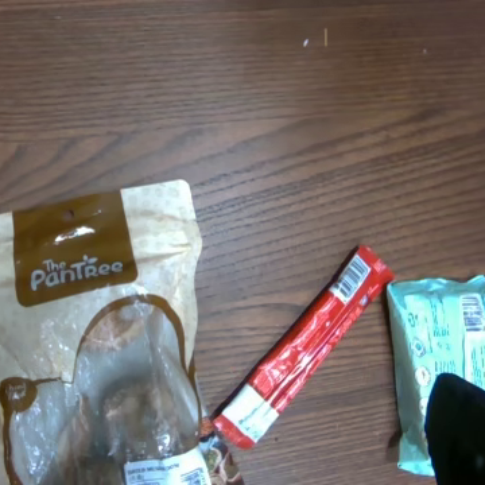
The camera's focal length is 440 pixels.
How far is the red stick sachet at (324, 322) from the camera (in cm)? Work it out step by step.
True span ≈ 15.8 cm
Edges: (229, 438), (378, 257)
Span in pixels = √((378 − 229)² + (438 − 257)²) = 234 px
Depth = focal length × true span / span in pixels = 440 × 15.8 / 234 = 29.7 cm
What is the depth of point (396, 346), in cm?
29.9
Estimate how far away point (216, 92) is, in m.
0.304
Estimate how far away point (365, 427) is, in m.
0.302
